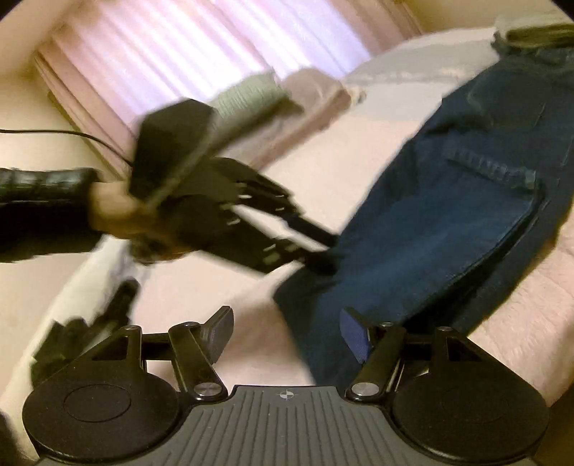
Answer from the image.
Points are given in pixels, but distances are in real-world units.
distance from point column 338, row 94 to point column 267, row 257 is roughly 71.9 centimeters
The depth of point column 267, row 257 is 23.9 centimeters.
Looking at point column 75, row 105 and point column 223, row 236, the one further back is point column 75, row 105.
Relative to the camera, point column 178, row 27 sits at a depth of 136.3 centimeters.
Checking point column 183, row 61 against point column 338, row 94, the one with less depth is point column 338, row 94.
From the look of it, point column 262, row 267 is 23.8 centimeters from the camera.
